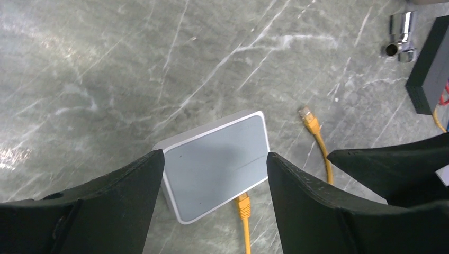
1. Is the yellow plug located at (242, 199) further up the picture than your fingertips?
no
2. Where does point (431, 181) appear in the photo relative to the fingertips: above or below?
below
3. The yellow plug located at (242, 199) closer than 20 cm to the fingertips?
yes
